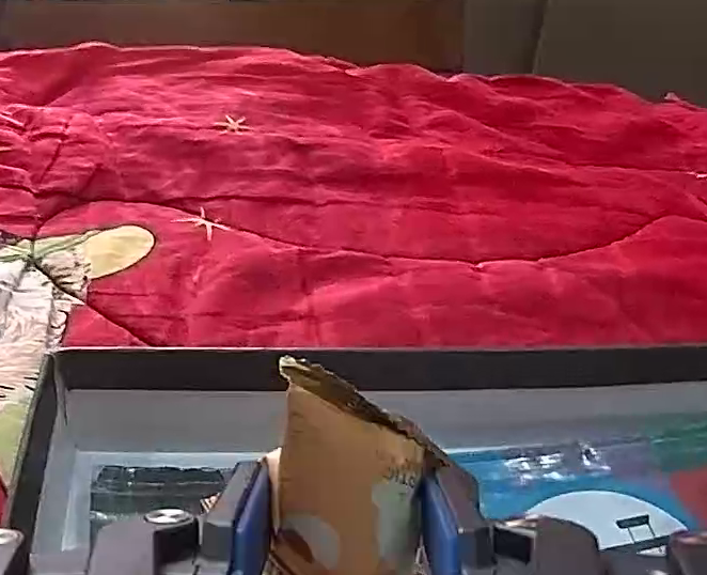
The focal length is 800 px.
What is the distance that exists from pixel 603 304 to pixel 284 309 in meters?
0.135

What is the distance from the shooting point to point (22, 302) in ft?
0.937

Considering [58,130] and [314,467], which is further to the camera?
[58,130]

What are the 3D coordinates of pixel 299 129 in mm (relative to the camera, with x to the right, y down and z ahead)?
(-29, -85, 422)

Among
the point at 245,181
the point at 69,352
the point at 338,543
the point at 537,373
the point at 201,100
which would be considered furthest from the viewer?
the point at 201,100

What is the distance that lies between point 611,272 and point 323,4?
0.418 metres

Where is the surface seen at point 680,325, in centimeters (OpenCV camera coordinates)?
(14.4, 1.7, 32.9)

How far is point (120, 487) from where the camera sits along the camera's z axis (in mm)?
211

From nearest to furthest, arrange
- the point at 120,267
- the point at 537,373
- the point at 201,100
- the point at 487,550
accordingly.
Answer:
the point at 487,550
the point at 537,373
the point at 120,267
the point at 201,100

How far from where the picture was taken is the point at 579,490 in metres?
0.234

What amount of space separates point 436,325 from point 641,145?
0.255 m

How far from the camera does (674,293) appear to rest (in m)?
0.346

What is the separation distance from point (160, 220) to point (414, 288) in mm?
116

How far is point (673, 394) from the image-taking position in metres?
0.255

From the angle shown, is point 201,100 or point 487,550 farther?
point 201,100

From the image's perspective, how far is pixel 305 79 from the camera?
0.464m

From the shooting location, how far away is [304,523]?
0.479ft

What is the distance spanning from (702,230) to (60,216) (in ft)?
1.069

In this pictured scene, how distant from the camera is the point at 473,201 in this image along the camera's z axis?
38.7 centimetres

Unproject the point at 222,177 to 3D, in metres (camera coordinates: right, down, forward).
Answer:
(-0.062, -0.052, 0.375)

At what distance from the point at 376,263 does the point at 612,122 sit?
24.3 cm

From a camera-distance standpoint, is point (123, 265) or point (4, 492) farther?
point (123, 265)

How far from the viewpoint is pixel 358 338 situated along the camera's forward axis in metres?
0.295
